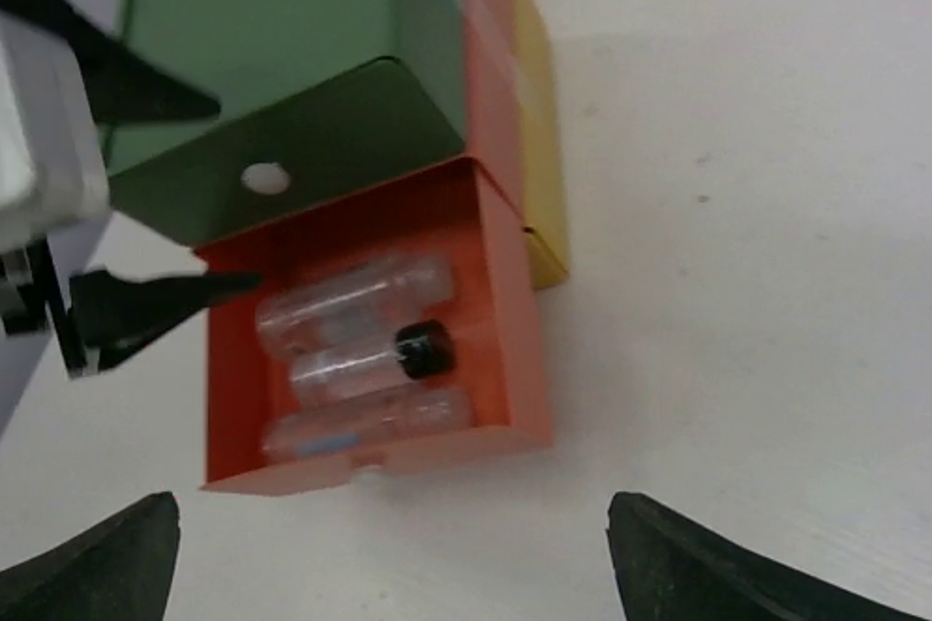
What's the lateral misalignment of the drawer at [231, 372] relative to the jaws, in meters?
0.096 meters to the left
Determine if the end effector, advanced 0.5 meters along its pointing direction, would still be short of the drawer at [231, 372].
No
